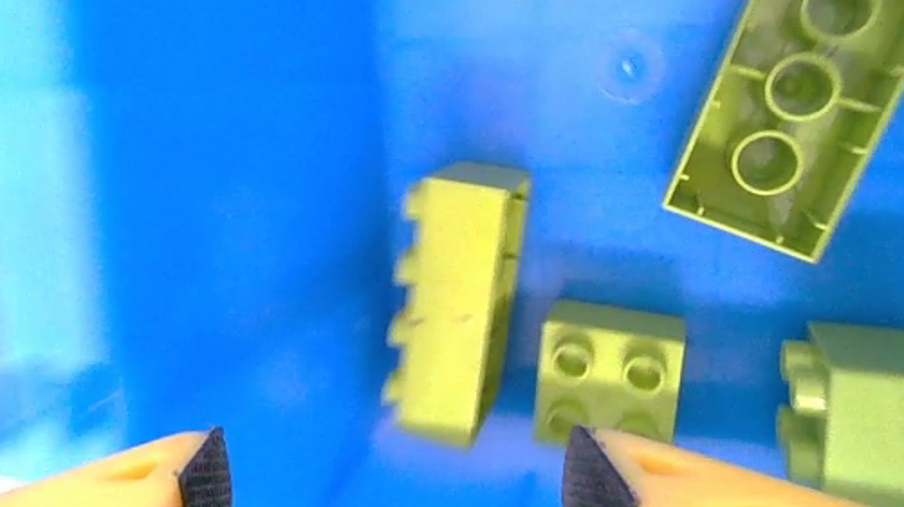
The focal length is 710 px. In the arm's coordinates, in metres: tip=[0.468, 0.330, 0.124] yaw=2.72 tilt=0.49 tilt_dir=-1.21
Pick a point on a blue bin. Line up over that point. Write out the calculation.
Blue bin: pixel (230, 127)
Spot straight below the gripper: (516, 304)
Error right in the image ≈ -0.041 m
Error up in the image ≈ 0.044 m
Image right, in the arm's axes = (cos(yaw), sin(yaw)) = (cos(2.72), sin(2.72)) = (-0.912, 0.409)
Image up, in the arm's axes = (-sin(yaw), cos(yaw)) = (-0.409, -0.912)
Move = error right × image right + error up × image up = -0.041 × (-0.912, 0.409) + 0.044 × (-0.409, -0.912) = (0.019, -0.057) m
Goal = tip + move = (0.468, 0.330) + (0.019, -0.057) = (0.487, 0.273) m
Distance to move = √(0.019² + (-0.057)²) = 0.060 m
Lined up before the move (within 0.02 m)? 0.060 ≥ 0.02, so no
